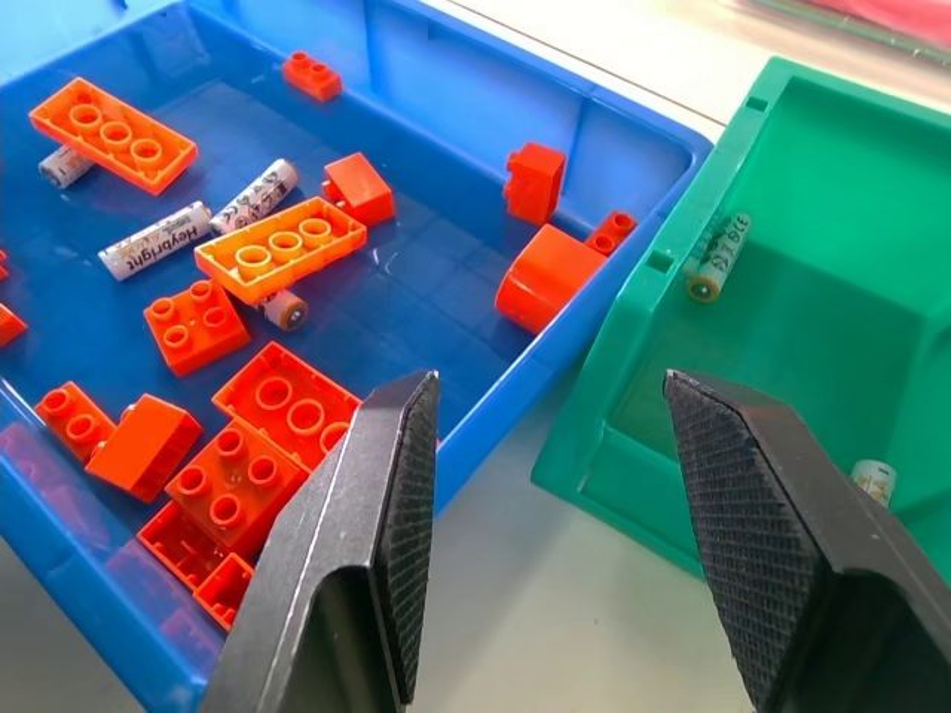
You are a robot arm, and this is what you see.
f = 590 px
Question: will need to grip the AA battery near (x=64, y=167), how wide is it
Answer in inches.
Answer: 0.7 inches

